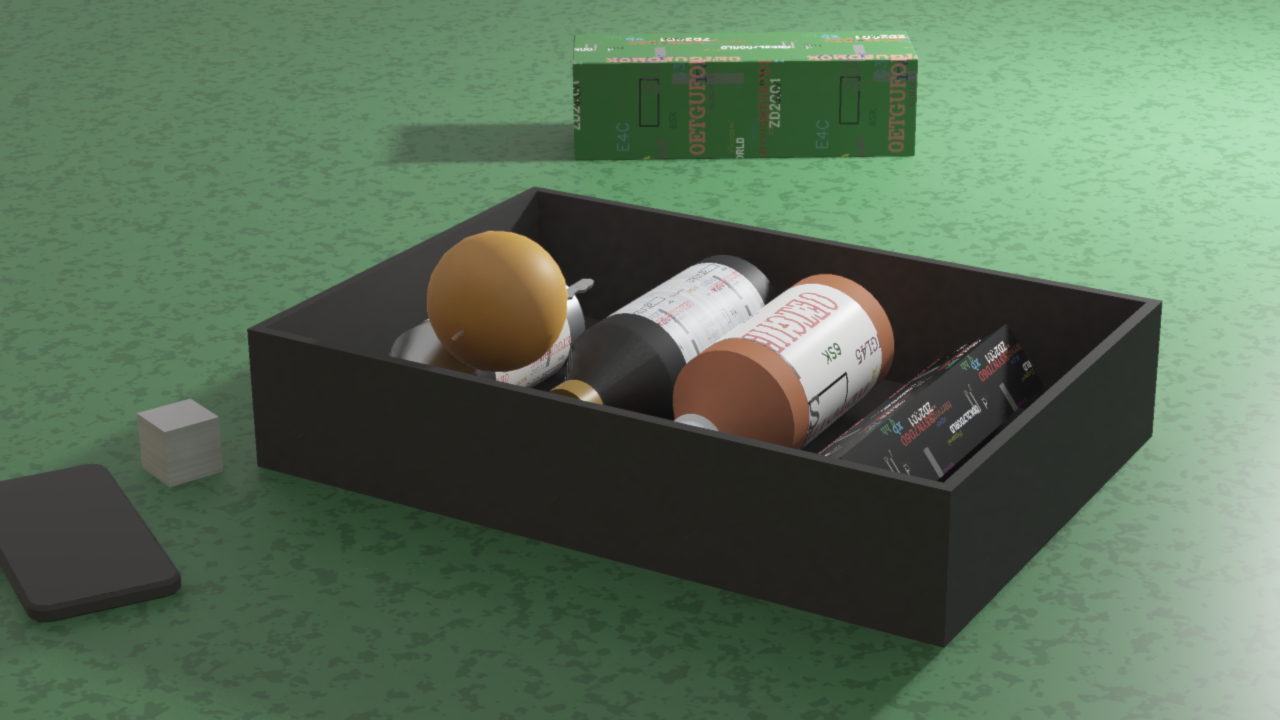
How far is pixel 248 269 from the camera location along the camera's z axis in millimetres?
1513

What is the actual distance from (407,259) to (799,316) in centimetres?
22.8

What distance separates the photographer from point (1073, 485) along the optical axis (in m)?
1.171

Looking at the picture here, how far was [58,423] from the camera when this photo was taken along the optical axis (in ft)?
4.249

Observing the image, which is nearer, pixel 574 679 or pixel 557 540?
pixel 574 679

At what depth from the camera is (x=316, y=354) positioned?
1195 millimetres

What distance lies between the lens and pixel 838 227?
157.6 centimetres

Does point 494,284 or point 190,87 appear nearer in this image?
point 494,284

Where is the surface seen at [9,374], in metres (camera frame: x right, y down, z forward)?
(-0.350, 0.008, 1.359)

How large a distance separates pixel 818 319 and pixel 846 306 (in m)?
0.025

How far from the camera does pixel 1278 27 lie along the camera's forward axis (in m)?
2.034

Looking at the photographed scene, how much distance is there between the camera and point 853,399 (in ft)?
4.047

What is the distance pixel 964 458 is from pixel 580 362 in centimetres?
20.0

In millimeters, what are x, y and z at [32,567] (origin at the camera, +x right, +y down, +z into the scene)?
(-279, 95, 1122)

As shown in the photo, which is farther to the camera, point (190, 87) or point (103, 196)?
point (190, 87)

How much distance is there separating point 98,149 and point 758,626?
33.19 inches

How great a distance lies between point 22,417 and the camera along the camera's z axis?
130.3 cm
